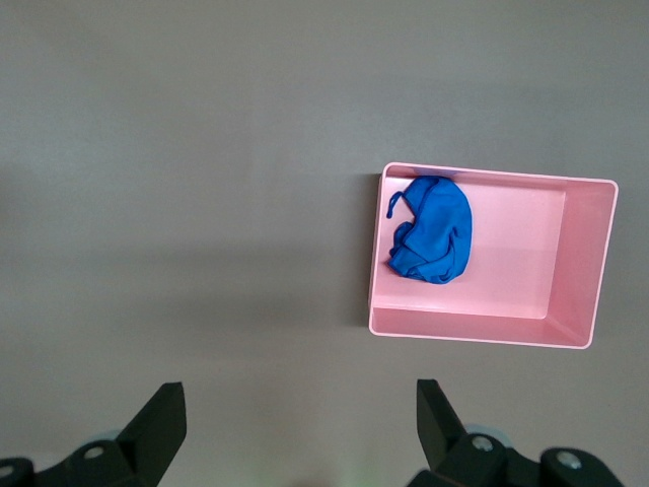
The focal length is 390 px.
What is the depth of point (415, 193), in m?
0.623
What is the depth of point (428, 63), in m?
0.604
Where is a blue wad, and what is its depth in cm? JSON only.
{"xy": [430, 231], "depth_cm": 60.6}
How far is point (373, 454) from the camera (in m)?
0.703
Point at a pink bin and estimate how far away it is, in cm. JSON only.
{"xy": [583, 264], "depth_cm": 58.3}
